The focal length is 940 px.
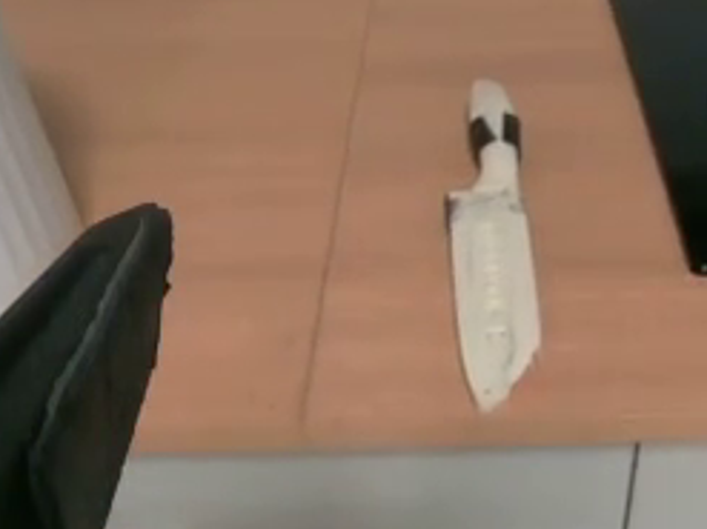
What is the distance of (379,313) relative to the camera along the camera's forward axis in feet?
1.575

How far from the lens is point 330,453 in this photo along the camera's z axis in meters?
0.476

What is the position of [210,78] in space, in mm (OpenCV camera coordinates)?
(-99, -131, 674)

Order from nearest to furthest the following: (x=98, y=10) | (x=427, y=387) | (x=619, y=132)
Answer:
(x=427, y=387) → (x=619, y=132) → (x=98, y=10)

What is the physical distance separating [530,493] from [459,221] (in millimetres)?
152

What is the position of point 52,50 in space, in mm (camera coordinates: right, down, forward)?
(-221, -160, 721)

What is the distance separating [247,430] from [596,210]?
0.231 meters

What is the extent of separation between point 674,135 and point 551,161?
8.2 centimetres

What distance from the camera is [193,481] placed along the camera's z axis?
0.505 metres

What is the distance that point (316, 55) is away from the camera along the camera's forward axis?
692mm

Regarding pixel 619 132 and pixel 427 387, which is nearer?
pixel 427 387

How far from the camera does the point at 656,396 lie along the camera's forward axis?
0.429 m

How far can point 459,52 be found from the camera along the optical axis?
2.215 ft

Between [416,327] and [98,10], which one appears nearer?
[416,327]

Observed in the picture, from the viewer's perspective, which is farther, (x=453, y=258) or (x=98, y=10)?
(x=98, y=10)

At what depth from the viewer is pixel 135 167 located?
0.597m

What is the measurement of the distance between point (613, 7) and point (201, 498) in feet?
1.538

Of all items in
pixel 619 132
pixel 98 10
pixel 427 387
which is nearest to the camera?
pixel 427 387

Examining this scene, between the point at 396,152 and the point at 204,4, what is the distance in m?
0.264

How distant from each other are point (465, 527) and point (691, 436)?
0.506 feet

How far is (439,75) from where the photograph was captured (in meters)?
0.652

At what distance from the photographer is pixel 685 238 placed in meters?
0.498

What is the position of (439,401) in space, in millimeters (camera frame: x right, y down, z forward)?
(40, 64, 440)
